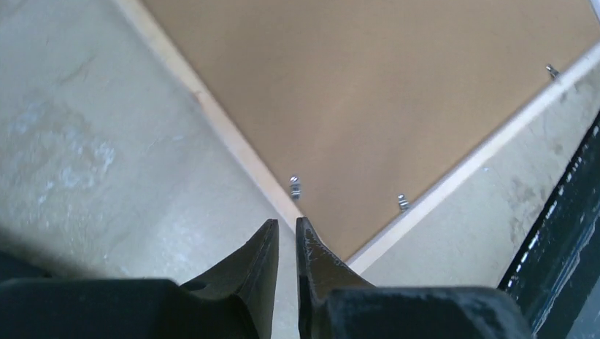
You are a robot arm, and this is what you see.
how far away is point (129,241) from the camera in this shot
Answer in a sentence.
Answer: The z-distance from the camera to point (129,241) is 262 mm.
How far does point (43,92) lie from the point of view of this shot? Answer in a sentence.
Answer: Seen from the camera, point (43,92) lies at a depth of 242 mm.
Compare point (498,281) with point (78,130): which one is closer to the camera? Answer in a sentence.
Answer: For point (498,281) versus point (78,130), closer to the camera is point (78,130).
Would you say point (496,17) lies more than 620 mm from where the camera is? Return a boolean.
Answer: false
I need to know if point (377,28) is closer than 200 mm to the camera. Return a boolean.
Answer: false
